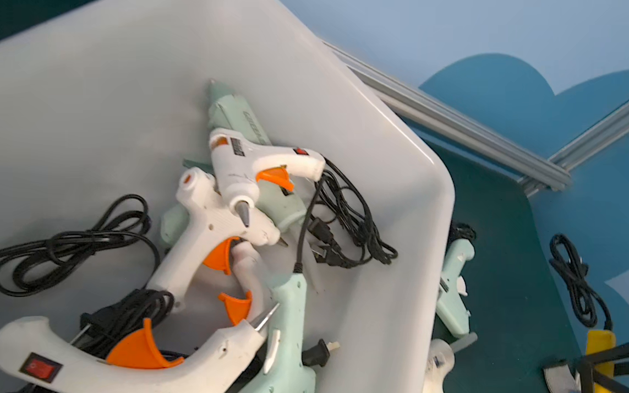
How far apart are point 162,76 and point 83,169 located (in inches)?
3.88

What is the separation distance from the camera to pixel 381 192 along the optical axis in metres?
0.44

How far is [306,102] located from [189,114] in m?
0.12

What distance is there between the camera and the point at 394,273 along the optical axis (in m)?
0.34

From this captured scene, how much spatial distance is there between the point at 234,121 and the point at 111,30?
13.0 centimetres

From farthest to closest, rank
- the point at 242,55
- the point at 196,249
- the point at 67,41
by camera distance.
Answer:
the point at 242,55 > the point at 196,249 > the point at 67,41

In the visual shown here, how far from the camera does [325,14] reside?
0.50 m

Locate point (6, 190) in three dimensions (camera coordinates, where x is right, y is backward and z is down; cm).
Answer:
(-18.0, -25.9, -0.1)

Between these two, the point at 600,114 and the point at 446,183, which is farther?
the point at 600,114

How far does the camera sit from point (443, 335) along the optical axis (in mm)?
441

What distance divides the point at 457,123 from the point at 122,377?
560 millimetres

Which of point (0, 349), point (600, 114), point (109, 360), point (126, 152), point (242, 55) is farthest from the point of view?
point (600, 114)

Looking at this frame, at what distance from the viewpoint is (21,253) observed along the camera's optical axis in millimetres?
267

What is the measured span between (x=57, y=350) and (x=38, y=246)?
86 mm

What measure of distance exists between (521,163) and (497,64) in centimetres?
21.6

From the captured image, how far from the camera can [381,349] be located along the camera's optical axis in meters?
0.28

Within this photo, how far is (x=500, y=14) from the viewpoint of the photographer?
1.655 feet

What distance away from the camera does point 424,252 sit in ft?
1.06

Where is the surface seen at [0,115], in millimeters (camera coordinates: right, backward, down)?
(-157, -228, -36)

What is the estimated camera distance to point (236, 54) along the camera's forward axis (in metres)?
0.41

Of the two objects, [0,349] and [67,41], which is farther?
[67,41]

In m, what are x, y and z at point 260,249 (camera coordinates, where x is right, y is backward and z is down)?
(-0.050, -0.372, 0.051)
